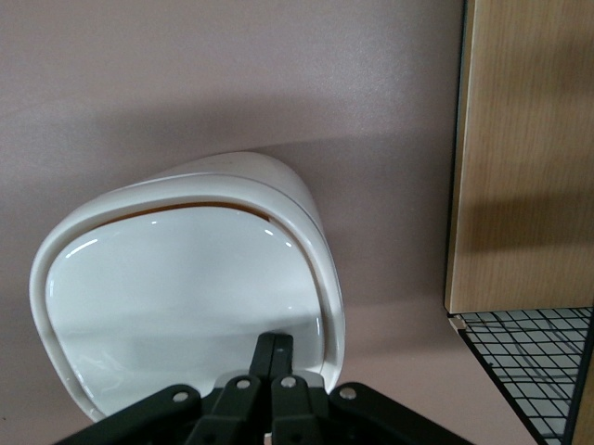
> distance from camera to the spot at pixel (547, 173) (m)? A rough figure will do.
Around 0.26 metres.
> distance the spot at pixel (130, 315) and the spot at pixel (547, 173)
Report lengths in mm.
My estimate is 282 millimetres.
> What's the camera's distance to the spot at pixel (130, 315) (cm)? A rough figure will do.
Roughly 15 centimetres from the viewpoint.
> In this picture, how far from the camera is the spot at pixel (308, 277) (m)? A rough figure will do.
About 0.15 metres from the camera.
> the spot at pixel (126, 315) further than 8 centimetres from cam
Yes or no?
Yes.
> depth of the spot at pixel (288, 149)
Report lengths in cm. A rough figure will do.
Somewhere near 27 centimetres.
